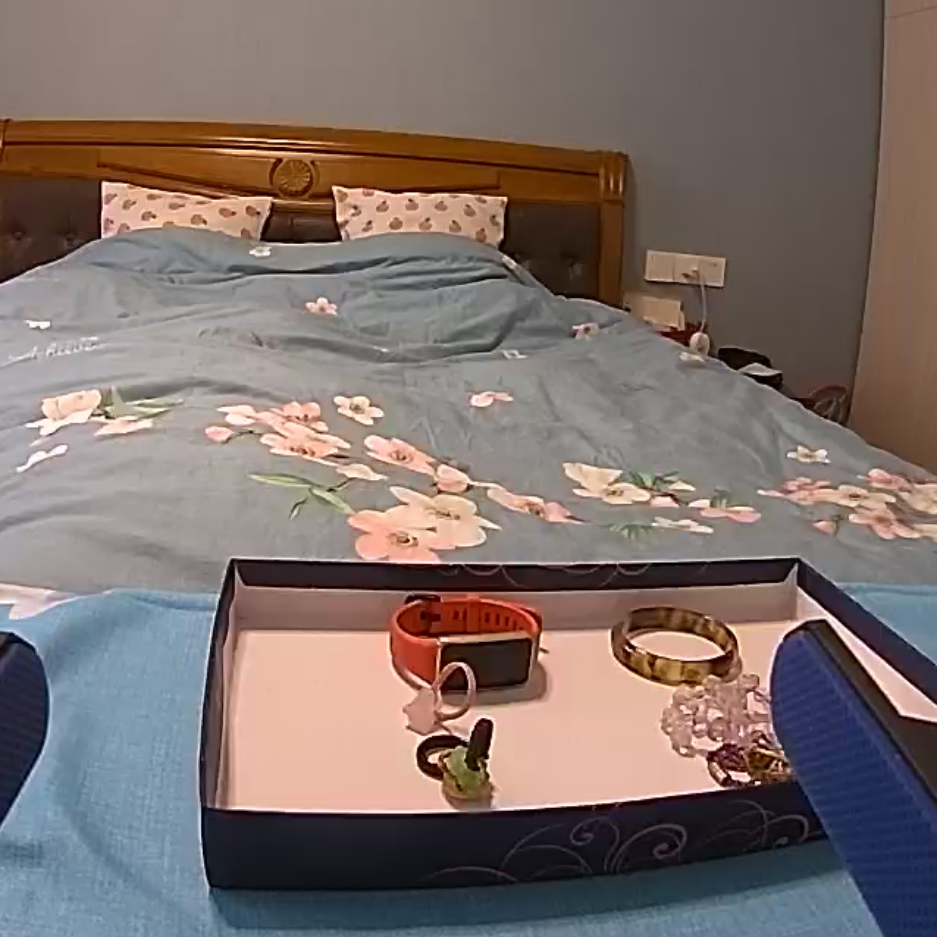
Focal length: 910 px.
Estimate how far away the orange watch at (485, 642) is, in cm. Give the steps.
Physical size ≈ 6.2 cm
Edges: (389, 642), (538, 642)
Size in the image = 538 − 389 = 149 px
Distance from the camera = focal length × physical size / size in the image = 910 × 6.2 / 149 = 37.9 cm
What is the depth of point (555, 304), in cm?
212.0
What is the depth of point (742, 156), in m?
2.500
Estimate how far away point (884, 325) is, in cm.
250.3
